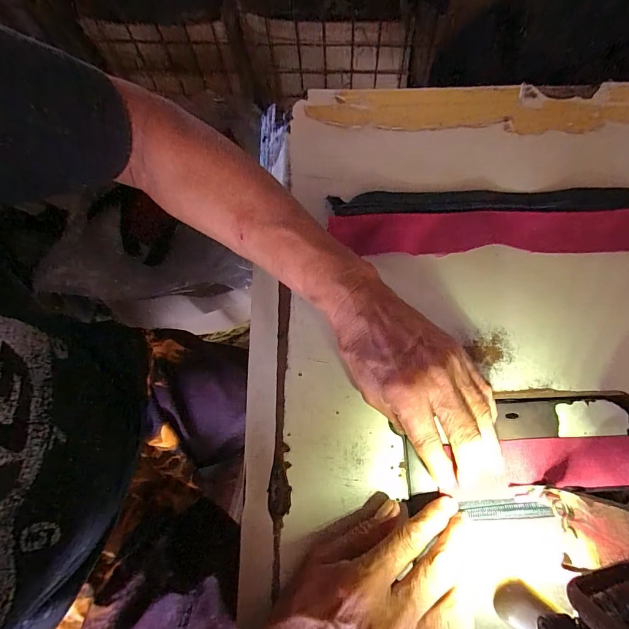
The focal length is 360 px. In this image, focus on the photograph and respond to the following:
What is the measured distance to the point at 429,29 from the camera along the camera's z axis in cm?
77.9

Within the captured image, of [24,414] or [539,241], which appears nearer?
[24,414]

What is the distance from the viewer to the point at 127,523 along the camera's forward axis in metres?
0.40

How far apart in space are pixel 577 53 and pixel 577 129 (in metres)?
0.74

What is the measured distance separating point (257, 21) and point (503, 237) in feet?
2.58

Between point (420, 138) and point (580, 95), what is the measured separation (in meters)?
0.17

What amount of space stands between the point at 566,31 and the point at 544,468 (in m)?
1.01

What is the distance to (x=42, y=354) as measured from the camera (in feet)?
0.98

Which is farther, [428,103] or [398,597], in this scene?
[428,103]

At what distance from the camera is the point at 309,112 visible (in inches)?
14.74

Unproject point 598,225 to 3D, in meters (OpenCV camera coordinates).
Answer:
(0.251, -0.077, 0.304)

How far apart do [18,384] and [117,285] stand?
52.7 centimetres

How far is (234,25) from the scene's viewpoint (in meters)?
0.83

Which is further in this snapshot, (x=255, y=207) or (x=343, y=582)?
(x=255, y=207)

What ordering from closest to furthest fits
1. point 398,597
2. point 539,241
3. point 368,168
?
point 398,597
point 539,241
point 368,168

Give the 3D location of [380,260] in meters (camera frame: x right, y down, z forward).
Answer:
(0.057, -0.044, 0.304)

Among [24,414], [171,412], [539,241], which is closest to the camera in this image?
[24,414]

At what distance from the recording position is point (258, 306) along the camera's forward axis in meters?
0.31

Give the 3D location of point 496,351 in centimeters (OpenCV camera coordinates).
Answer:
(14.7, 3.0, 27.6)

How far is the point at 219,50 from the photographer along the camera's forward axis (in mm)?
833

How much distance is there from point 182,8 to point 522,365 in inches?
37.24

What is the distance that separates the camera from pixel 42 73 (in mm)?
618

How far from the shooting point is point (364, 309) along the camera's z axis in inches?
9.74
